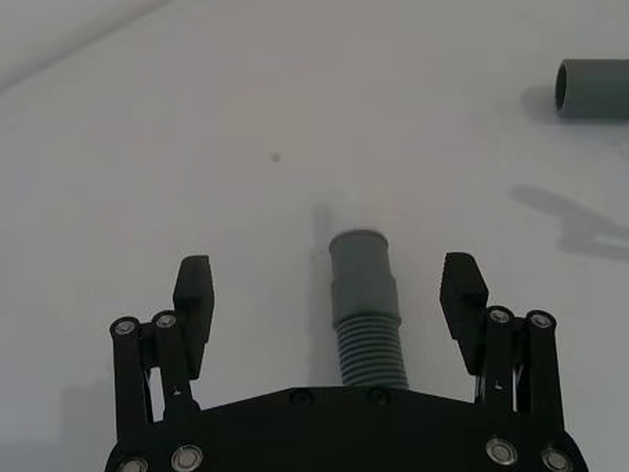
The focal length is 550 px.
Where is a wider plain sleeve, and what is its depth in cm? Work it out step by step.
Position in the image: (600, 90)
Edge pixels: (606, 60), (606, 116)
Apparent span = 116 - 60 = 56 px
Real span ≈ 2.8 cm
Depth = focal length × real span / apparent span = 550 × 2.8 / 56 = 27.5 cm
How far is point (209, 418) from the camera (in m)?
0.104
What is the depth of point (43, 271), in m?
0.257
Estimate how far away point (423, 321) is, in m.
0.233
